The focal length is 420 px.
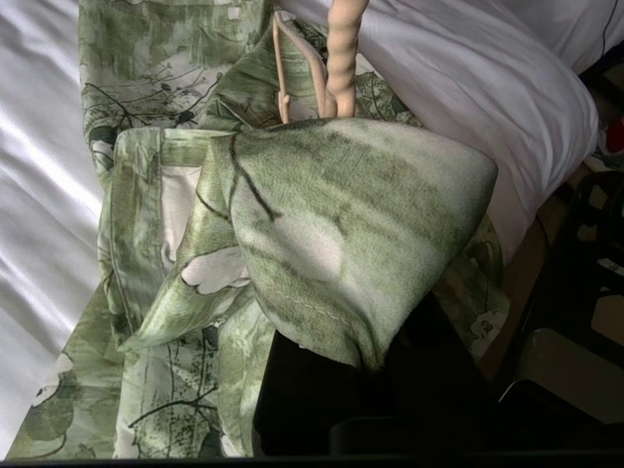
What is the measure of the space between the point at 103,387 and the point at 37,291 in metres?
0.07

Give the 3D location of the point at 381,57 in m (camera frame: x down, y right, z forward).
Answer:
(-0.173, 0.068, 0.413)

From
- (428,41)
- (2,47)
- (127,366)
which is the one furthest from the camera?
(428,41)

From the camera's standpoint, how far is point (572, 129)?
480 millimetres

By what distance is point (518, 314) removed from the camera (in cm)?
38.7

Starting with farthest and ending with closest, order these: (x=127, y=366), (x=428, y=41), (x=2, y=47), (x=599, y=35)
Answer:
(x=599, y=35) > (x=428, y=41) > (x=2, y=47) > (x=127, y=366)

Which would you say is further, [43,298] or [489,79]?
[489,79]

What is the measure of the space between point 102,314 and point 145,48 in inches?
8.71

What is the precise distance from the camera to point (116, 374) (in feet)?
0.82

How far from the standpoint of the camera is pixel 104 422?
0.24 m

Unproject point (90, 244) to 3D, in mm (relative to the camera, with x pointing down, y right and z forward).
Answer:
(7, -146, 271)

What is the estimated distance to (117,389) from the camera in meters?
0.25

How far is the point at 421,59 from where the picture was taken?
0.42 metres

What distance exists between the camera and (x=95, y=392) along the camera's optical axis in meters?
0.24

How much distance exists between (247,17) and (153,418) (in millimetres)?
320

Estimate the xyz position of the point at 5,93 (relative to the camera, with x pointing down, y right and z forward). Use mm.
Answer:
(-100, -219, 293)

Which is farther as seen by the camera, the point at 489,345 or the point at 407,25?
the point at 407,25

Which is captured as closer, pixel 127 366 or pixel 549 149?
pixel 127 366

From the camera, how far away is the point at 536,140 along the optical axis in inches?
17.40

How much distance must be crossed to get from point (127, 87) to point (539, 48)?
45.5 centimetres

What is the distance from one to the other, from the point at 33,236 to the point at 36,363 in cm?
8.1

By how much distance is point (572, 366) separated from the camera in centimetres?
32.7

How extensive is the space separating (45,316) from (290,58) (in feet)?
0.84
